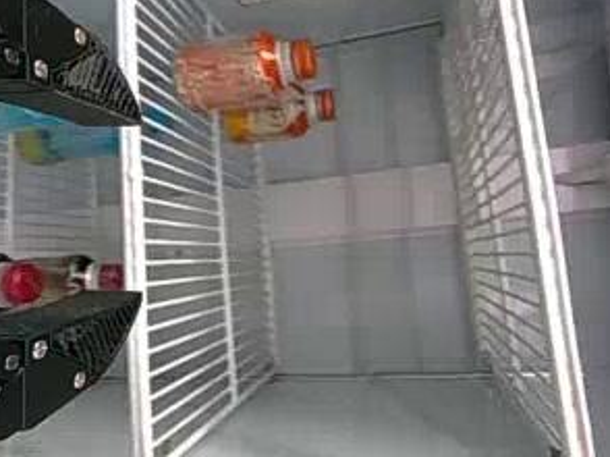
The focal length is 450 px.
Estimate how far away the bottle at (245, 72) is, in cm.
41.2
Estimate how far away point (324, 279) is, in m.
0.652
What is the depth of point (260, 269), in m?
0.662
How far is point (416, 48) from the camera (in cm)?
64.7
